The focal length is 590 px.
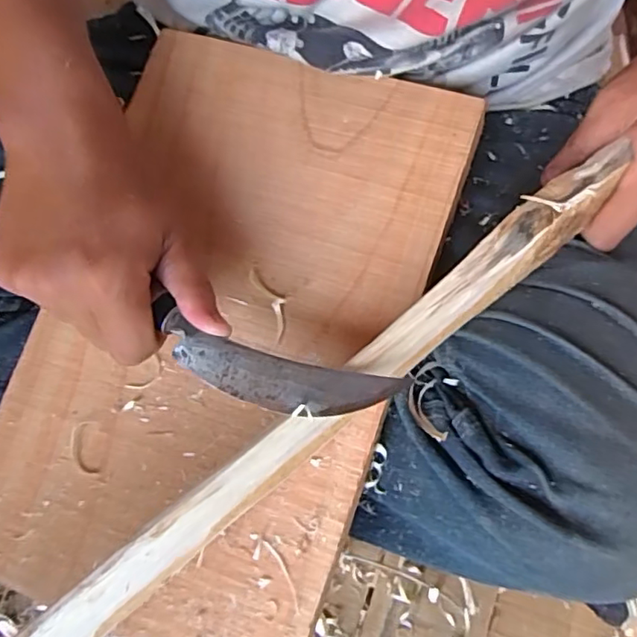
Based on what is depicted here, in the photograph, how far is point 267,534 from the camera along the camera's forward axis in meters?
0.299

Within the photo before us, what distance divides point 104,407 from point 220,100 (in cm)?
18.8

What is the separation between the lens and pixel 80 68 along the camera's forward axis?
0.946 ft

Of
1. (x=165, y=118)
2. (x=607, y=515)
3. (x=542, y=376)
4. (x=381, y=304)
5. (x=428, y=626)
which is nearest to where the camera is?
(x=607, y=515)

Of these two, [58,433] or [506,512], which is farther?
[58,433]

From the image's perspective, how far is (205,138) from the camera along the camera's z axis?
0.347m

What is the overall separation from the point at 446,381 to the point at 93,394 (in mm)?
191

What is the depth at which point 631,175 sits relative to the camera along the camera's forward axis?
0.292 meters

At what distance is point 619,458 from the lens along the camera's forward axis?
0.248 metres

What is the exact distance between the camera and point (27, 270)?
266mm

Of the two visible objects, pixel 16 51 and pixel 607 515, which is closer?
pixel 607 515

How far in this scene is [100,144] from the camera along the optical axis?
0.281 meters

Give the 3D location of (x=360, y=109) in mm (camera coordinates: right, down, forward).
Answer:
(25, -120, 333)

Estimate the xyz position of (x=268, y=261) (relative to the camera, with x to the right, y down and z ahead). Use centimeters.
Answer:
(-2.7, -3.2, 32.8)

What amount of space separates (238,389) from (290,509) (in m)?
0.076

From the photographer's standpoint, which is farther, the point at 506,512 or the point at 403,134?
the point at 403,134

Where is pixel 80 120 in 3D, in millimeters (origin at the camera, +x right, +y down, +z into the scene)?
(-109, -92, 280)

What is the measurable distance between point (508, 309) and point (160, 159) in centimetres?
21.5

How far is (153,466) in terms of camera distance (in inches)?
12.53

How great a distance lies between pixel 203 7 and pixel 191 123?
3.08 inches

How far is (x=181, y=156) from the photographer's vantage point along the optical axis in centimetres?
34.6

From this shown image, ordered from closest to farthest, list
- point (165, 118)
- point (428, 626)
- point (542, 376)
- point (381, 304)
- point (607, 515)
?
point (607, 515)
point (542, 376)
point (381, 304)
point (165, 118)
point (428, 626)

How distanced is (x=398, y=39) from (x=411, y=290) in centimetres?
12.7
